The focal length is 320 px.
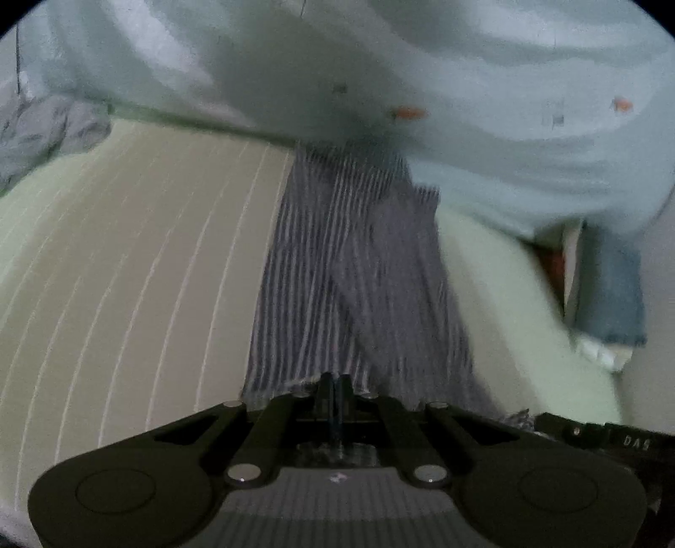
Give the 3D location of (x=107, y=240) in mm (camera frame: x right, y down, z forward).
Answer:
(-253, -66, 268)

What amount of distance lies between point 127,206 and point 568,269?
0.781 meters

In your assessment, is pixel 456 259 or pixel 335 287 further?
pixel 456 259

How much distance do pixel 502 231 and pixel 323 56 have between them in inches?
20.13

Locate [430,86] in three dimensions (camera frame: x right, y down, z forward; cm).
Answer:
(13.3, -32.0, 37.5)

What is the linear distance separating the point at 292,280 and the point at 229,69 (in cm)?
39.2

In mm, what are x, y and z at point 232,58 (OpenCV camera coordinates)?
(-175, -390, 372)

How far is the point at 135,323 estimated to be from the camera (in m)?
0.236

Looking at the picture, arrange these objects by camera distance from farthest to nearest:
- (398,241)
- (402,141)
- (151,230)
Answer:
1. (402,141)
2. (398,241)
3. (151,230)

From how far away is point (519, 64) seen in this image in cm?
31.2

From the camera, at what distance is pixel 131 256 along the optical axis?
0.888ft

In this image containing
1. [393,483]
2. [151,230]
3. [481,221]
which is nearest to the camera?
[393,483]

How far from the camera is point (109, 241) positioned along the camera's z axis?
0.268 meters

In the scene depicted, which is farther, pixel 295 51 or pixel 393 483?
pixel 295 51

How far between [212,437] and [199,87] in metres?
0.561

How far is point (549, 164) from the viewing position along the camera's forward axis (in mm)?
431

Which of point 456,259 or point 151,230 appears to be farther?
point 456,259

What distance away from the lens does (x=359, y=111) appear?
0.452 metres

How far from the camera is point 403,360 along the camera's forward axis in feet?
0.936

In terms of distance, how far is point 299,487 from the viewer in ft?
0.177

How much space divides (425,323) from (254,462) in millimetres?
285

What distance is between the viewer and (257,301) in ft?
0.959

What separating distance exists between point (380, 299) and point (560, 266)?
1.796 ft
